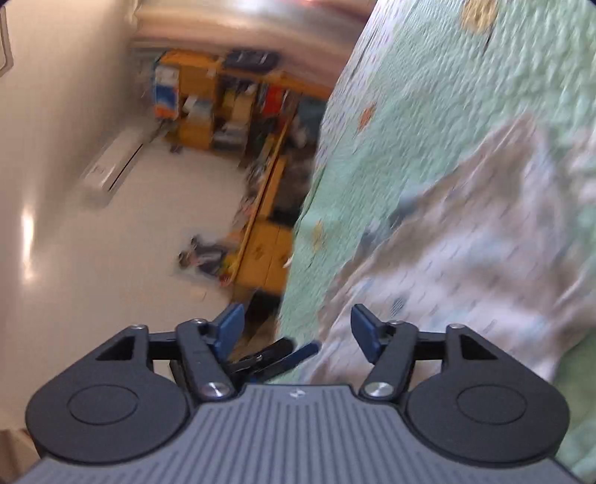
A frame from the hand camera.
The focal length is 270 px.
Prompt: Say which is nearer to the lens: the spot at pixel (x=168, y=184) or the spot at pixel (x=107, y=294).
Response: spot at pixel (x=107, y=294)

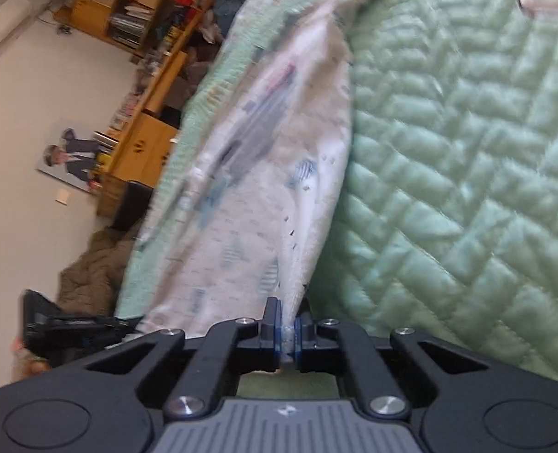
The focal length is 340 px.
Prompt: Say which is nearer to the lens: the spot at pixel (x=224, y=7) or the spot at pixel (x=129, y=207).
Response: spot at pixel (x=129, y=207)

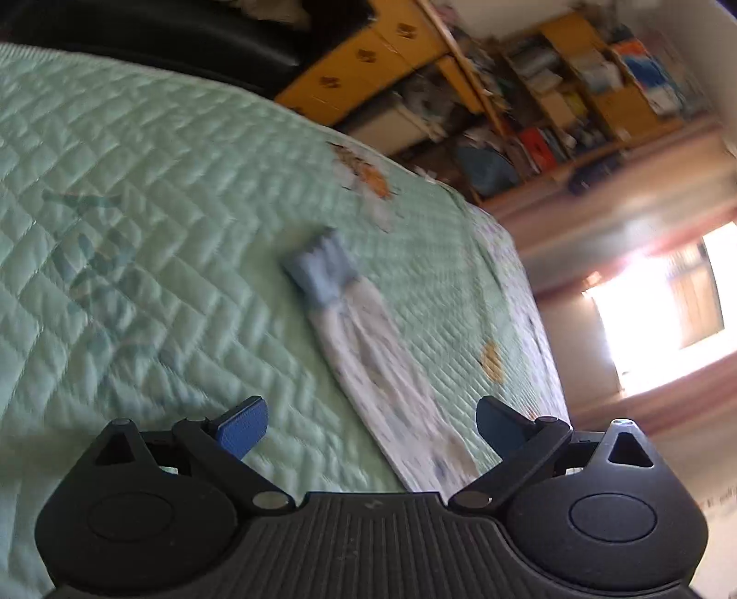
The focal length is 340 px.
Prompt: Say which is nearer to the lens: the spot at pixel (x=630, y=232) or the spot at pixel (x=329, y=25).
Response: spot at pixel (x=329, y=25)

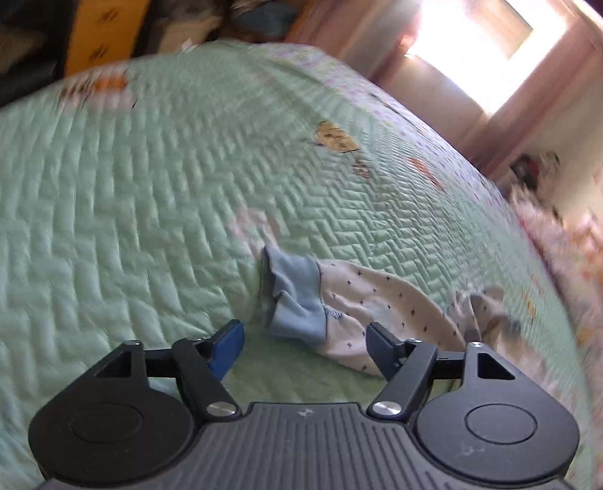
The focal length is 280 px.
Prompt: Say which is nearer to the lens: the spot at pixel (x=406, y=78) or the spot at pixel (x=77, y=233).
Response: spot at pixel (x=77, y=233)

